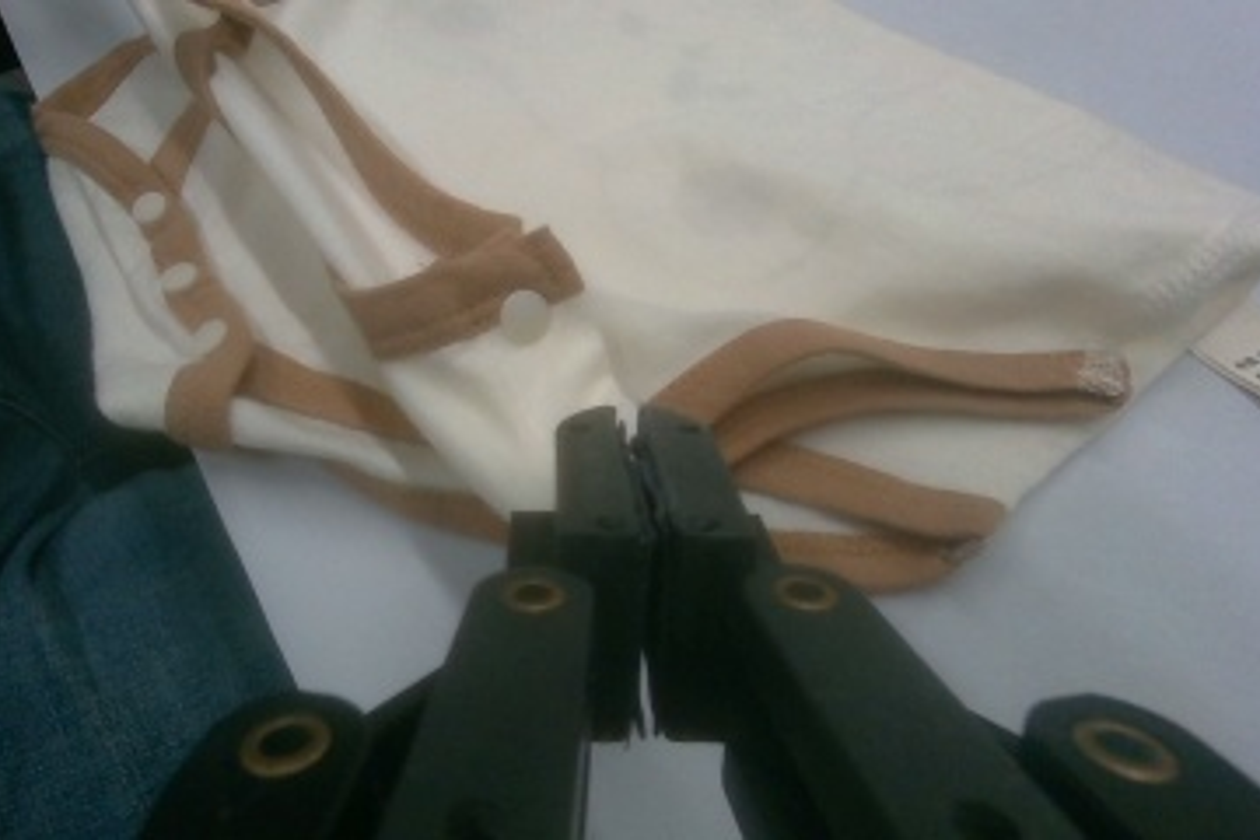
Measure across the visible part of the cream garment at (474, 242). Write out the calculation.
Actual size ≈ 27.1 cm
Opposite edges: (54, 184), (1191, 342)
Apparent size = √((1191 − 54)² + (342 − 184)²) = 1148 px
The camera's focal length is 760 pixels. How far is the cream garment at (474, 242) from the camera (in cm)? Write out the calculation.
Distance from the camera = focal length × actual size ÷ apparent size = 760 × 27.1 ÷ 1148 = 17.9 cm
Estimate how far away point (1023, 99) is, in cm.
20.6
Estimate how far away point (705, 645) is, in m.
0.078
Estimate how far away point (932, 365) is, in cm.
14.7
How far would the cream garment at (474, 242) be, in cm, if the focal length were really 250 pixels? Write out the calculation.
Distance from the camera = focal length × actual size ÷ apparent size = 250 × 27.1 ÷ 1148 = 5.9 cm
